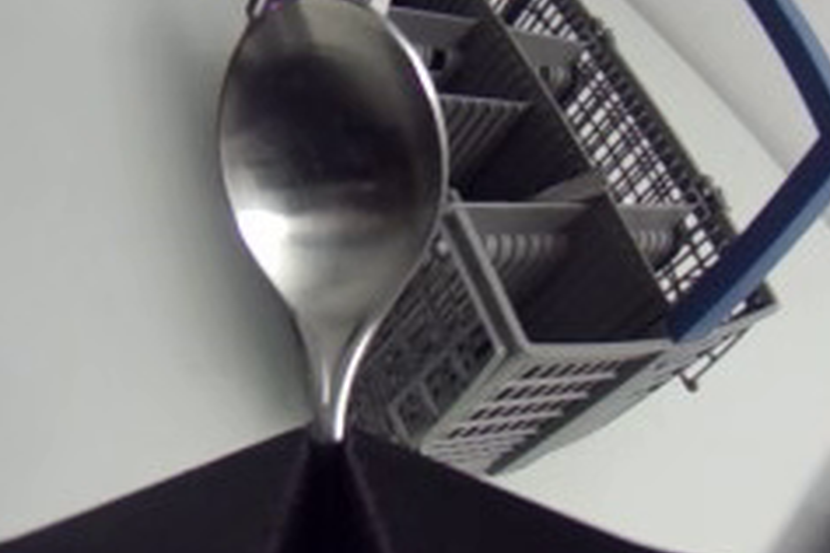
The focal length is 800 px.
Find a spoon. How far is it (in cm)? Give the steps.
Position in the image: (334, 124)
Endpoints: (247, 243), (446, 177)
Size in pixels = √((446 − 247)² + (243 − 177)²) = 210 px
True size ≈ 2.7 cm
Distance = focal length × true size / size in pixels = 800 × 2.7 / 210 = 10.3 cm
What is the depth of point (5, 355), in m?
0.273
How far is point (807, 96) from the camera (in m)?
0.195
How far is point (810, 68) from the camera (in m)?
0.194
